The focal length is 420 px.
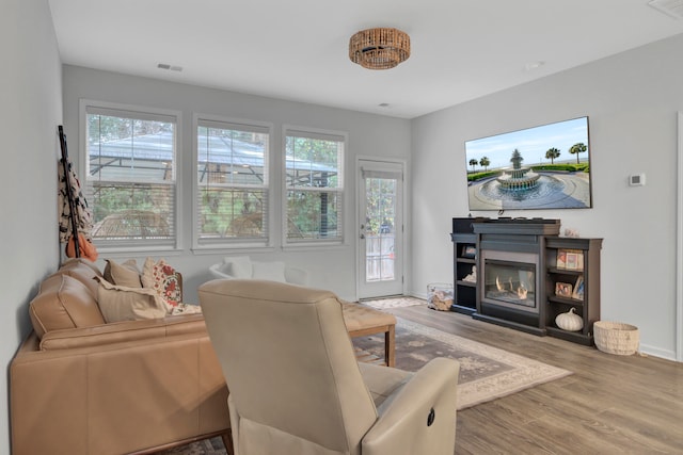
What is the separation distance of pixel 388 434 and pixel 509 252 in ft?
12.7

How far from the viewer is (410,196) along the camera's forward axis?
646 cm

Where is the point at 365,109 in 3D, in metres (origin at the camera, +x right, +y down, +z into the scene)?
(0.34, -1.67, 5.89)

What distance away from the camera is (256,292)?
3.99 ft

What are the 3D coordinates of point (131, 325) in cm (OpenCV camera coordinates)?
(-93, 43, 184)

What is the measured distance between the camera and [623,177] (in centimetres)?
388

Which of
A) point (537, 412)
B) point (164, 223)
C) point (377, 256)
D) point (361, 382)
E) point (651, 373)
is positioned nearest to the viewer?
point (361, 382)

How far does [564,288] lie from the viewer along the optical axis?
14.0 ft

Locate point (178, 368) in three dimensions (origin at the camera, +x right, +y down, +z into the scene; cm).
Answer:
(-72, 62, 183)

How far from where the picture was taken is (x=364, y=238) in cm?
606

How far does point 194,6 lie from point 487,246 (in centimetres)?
382

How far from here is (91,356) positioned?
5.47ft

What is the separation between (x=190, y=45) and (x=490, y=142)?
3.54 meters

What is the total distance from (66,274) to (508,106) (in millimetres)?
4732

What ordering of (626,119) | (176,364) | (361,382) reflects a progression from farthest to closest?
(626,119), (176,364), (361,382)

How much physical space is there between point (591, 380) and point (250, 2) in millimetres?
3706

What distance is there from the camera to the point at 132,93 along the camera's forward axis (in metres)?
4.47

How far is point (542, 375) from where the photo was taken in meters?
3.16

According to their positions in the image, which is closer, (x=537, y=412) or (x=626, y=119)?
(x=537, y=412)

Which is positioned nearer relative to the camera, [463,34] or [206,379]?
[206,379]

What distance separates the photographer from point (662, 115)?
3.62 meters

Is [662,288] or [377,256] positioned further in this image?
[377,256]

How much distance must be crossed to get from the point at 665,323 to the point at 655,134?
165 cm
